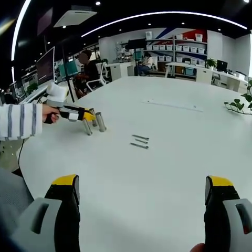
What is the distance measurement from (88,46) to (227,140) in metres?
7.201

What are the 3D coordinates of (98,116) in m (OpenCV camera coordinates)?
(-0.087, -0.028, 0.336)

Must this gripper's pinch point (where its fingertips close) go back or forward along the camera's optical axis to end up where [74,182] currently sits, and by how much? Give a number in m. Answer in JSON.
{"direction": "back", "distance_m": 0.060}

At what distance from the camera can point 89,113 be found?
0.365 meters

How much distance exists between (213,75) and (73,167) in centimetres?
492.5

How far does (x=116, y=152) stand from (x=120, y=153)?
0.010 m

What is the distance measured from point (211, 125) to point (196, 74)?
2603mm

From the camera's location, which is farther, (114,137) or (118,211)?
(114,137)

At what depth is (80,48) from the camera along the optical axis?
151.3 centimetres

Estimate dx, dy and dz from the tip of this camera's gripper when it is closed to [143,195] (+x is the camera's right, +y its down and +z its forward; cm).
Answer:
(1.5, 6.8, 5.8)

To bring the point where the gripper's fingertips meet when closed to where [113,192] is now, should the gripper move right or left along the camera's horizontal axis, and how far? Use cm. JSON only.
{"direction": "left", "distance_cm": 4.5}

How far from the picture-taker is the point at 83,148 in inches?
12.29

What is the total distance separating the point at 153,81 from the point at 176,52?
473.5 cm

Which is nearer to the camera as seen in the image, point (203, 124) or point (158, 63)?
point (203, 124)

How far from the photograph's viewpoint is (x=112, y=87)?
808 millimetres

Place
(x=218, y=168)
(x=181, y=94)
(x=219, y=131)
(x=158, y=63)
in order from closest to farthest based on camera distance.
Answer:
(x=218, y=168) → (x=219, y=131) → (x=181, y=94) → (x=158, y=63)

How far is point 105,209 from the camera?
165 millimetres

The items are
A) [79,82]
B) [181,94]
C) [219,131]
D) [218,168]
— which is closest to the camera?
[218,168]

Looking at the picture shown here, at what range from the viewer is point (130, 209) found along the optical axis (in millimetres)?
161

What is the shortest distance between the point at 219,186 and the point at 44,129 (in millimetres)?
628

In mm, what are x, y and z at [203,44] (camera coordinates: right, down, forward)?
(3228, -3630, 2924)

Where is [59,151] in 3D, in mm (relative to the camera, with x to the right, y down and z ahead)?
(-221, 81, 312)

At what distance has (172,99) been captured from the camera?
508 millimetres

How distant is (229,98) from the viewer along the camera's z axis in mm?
486

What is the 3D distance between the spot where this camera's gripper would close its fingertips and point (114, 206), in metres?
0.107

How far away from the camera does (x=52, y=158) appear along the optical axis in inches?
11.36
